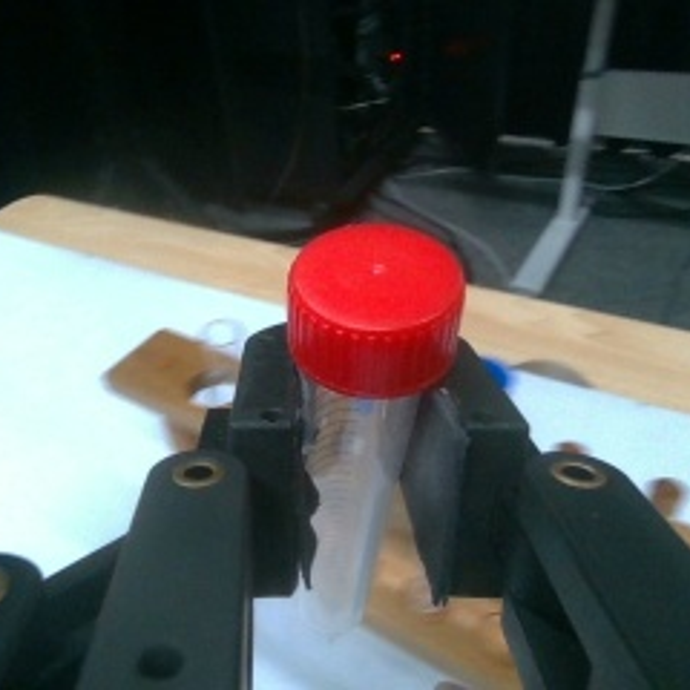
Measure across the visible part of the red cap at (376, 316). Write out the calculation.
Real span: about 2.0 cm
Endpoints: (376, 225), (376, 395)
Span in the image = 395 - 225 = 170 px
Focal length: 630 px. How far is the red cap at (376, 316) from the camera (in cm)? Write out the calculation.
Depth = focal length * real span / span in the image = 630 * 2.0 / 170 = 7.4 cm
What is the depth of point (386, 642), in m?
0.24
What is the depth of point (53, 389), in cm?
37.8
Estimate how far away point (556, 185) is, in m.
1.84
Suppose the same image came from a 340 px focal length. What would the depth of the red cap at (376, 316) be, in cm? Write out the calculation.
Depth = focal length * real span / span in the image = 340 * 2.0 / 170 = 4.0 cm
